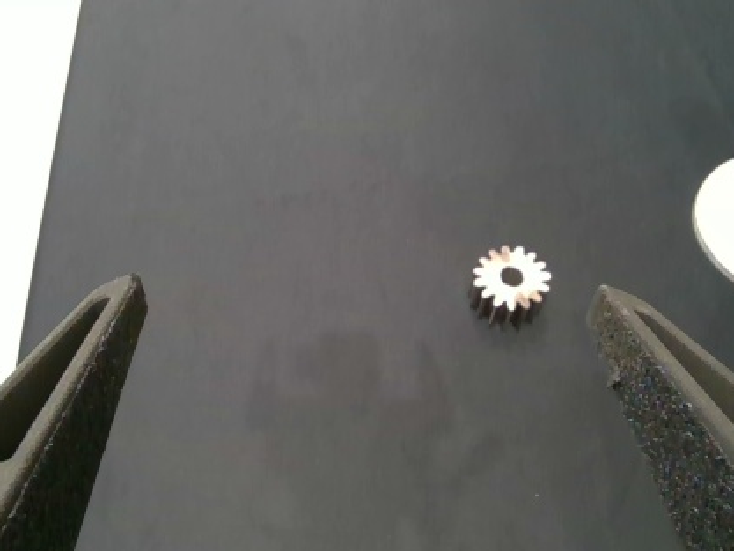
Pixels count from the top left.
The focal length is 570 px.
- Width across the gear @ (509, 282), please.
- 1.9 in.
- Give me the depth of the gear @ (509, 282).
- 15.7 in.
